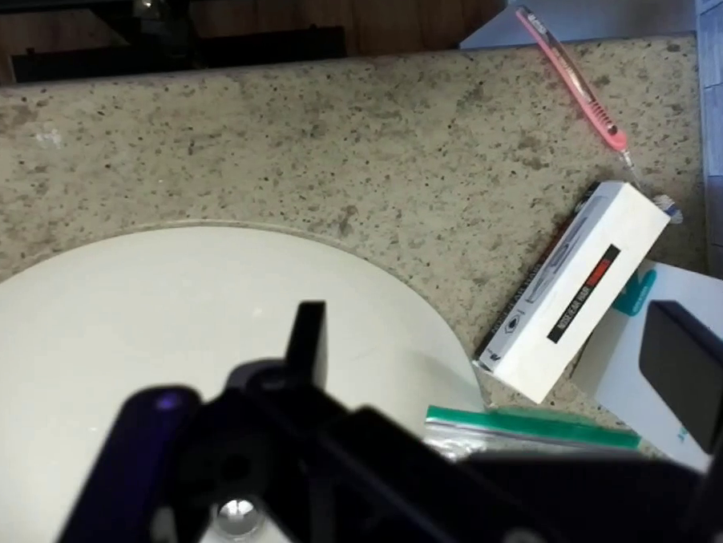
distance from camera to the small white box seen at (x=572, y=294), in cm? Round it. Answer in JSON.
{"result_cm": 41}
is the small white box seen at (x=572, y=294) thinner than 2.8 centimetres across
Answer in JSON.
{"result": false}
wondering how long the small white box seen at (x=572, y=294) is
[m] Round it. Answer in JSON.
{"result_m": 0.16}
